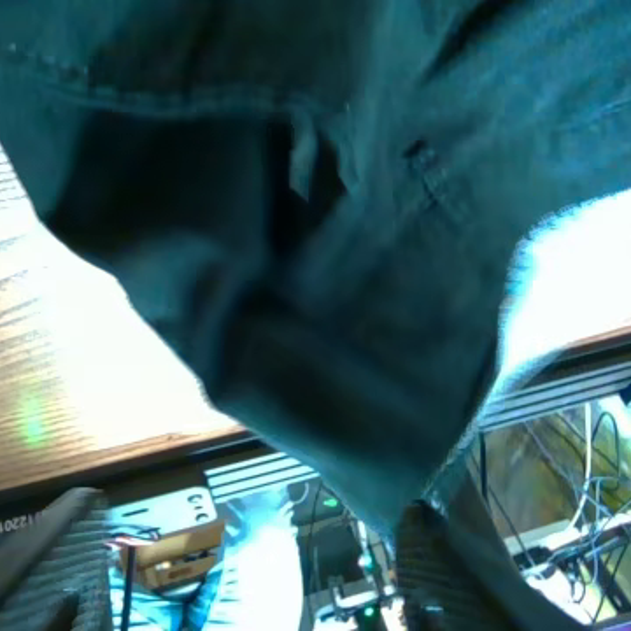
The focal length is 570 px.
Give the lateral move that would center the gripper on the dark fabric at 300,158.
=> Relative to the jaws, the side-to-side position of the dark fabric at 300,158 is 0.014m to the right.
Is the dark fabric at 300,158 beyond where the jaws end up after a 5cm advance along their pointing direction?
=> yep
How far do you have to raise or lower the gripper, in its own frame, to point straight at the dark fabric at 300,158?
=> The up/down move of the end effector in its own frame that lines it up with the dark fabric at 300,158 is 0.040m up.
